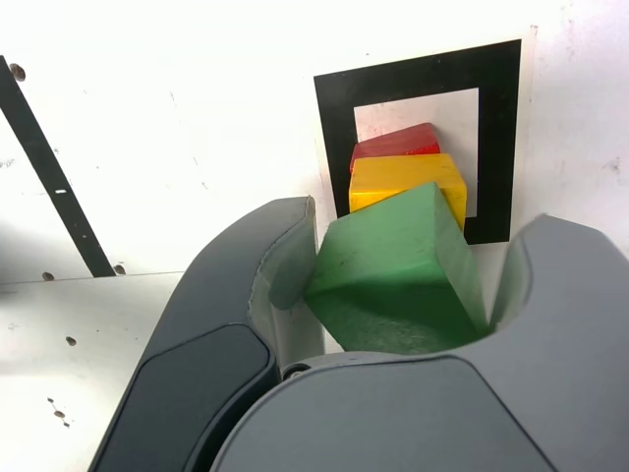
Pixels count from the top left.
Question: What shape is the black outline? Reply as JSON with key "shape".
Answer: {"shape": "square"}

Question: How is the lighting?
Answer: The lighting is bright, making the white surface look almost washed out in places.

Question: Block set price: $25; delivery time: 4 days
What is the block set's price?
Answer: The block set costs $25.

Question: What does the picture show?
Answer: A grey gripper is around a green block, with yellow and red blocks lined up beyond it near a black outline on a white surface.

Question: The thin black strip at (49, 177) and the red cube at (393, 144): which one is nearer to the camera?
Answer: red cube

